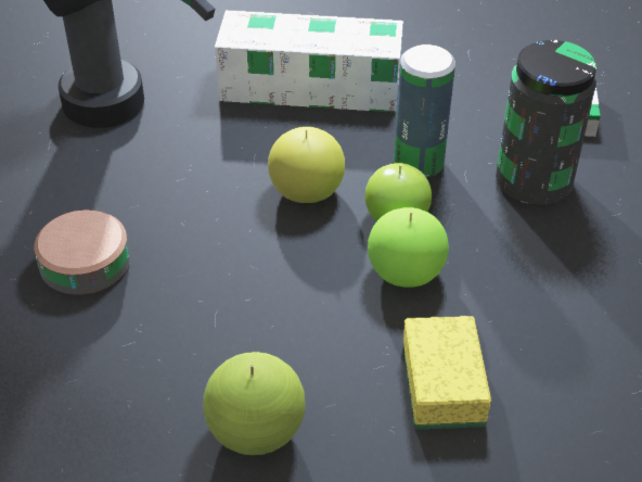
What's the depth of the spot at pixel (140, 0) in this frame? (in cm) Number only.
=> 133.5
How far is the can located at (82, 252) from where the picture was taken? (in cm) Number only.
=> 96.6
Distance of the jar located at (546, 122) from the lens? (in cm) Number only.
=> 98.6
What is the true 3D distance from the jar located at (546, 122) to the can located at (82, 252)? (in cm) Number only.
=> 44.6
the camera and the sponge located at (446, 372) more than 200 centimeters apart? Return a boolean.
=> false
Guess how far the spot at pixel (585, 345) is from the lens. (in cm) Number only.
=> 93.6
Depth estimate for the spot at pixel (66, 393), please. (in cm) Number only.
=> 89.5
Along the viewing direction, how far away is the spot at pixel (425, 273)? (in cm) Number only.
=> 94.8
